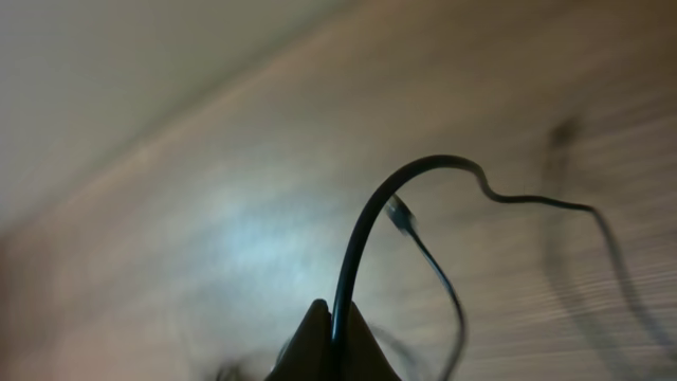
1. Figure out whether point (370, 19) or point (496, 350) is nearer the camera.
point (496, 350)
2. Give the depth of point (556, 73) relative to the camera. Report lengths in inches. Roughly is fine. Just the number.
12
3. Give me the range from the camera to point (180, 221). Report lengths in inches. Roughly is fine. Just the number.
20
